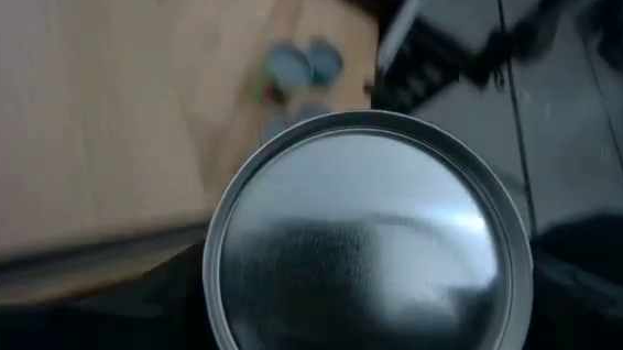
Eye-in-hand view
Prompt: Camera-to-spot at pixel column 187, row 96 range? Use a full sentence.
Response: The camera is separated from the spot at pixel column 187, row 96 by 41.8 centimeters.

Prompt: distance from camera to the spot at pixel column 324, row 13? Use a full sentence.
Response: Looking through the camera, the spot at pixel column 324, row 13 is about 60.0 centimeters away.

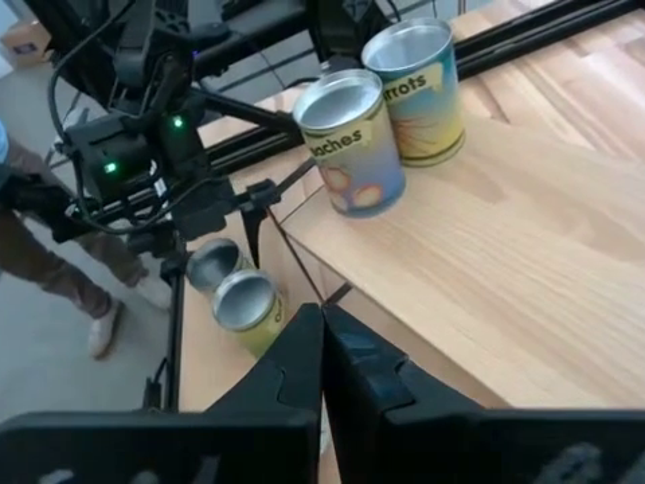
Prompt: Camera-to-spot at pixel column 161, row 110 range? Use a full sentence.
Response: The camera is separated from the spot at pixel column 161, row 110 by 42.0 centimeters.

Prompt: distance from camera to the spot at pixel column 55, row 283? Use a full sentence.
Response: Looking through the camera, the spot at pixel column 55, row 283 is about 152.7 centimeters away.

